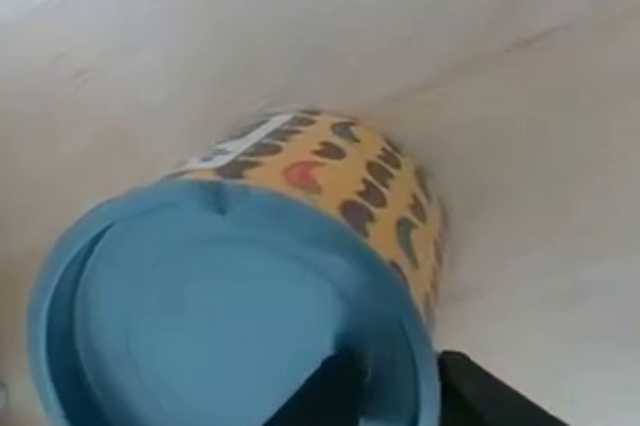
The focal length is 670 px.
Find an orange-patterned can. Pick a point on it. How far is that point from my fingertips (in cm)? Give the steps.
Where the fingertips would meet: at (389, 382), depth ≈ 11.0 cm
Orange-patterned can: at (249, 342), depth ≈ 10.1 cm
Forward = object depth - fingertip depth = 10.1 - 11.0 = -0.9 cm
Right of the fingertips ≈ -2.2 cm
Down from the fingertips ≈ -0.7 cm
Distance = √(forward² + right² + down²) = √((-0.9)² + (-2.2)² + (-0.7)²) = 2.5 cm
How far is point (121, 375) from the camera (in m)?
0.105
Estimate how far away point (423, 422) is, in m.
0.090
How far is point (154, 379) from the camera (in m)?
0.105
